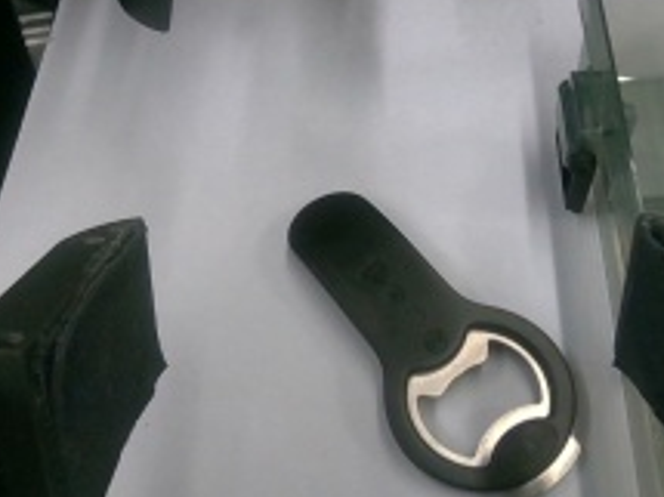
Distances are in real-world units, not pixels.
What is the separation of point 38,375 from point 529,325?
12.8cm

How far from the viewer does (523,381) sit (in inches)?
6.64

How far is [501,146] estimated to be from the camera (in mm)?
205

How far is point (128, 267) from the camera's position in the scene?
9.1 centimetres

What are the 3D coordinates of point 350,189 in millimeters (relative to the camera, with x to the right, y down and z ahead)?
(6, -18, 207)

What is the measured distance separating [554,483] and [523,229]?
0.229ft

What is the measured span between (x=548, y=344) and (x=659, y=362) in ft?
0.24

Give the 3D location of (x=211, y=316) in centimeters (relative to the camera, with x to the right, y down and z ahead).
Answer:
(-3.5, 2.0, 19.5)

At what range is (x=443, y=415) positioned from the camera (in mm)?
168

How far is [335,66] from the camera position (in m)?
0.23

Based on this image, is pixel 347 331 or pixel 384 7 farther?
pixel 384 7

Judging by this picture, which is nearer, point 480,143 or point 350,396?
point 350,396

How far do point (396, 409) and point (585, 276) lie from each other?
0.06 meters

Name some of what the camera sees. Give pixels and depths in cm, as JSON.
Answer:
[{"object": "opener", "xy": [440, 353], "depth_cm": 16.7}]

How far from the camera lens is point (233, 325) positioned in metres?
0.19

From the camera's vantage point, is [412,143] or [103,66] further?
[103,66]

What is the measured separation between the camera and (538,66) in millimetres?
217

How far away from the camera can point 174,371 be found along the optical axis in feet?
0.62
